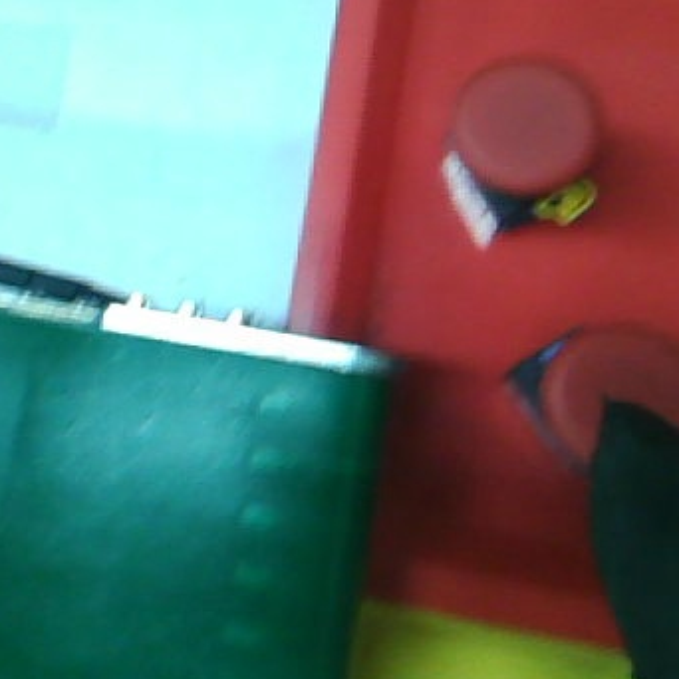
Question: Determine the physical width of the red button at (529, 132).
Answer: The span of the red button at (529, 132) from edge to edge is 3.5cm.

